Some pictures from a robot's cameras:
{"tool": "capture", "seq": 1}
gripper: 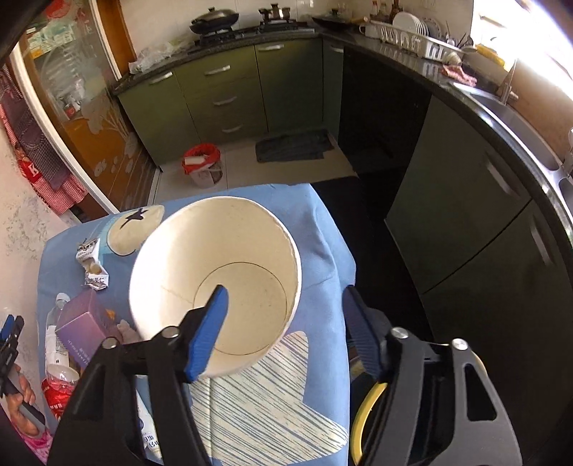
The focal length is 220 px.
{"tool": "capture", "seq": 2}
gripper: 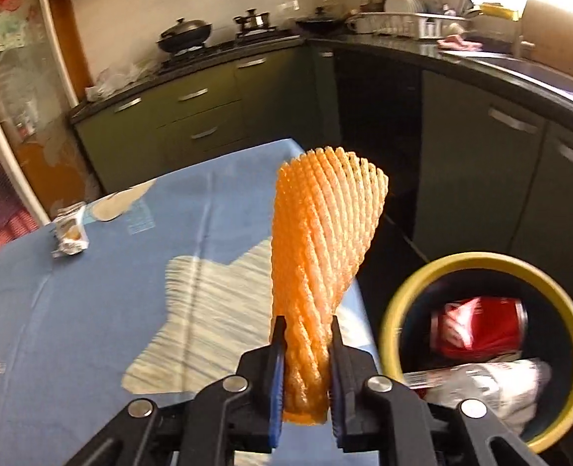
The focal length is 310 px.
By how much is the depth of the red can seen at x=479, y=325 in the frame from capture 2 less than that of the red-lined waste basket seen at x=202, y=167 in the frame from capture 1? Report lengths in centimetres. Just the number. 88.9
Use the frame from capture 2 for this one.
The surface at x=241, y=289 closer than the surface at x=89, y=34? yes
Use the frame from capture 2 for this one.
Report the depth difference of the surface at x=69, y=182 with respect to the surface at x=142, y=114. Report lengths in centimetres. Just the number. -18.7
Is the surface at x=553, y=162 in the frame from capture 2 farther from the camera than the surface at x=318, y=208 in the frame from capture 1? yes
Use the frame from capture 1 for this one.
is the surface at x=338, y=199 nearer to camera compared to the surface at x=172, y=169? yes
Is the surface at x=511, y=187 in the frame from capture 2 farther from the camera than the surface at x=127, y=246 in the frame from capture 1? yes
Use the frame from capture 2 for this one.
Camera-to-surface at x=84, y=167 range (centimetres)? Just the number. 133.1
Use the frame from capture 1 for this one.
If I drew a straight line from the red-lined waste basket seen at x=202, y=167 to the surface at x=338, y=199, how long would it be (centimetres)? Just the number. 79.2
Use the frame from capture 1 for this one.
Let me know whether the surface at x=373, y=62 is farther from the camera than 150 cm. no
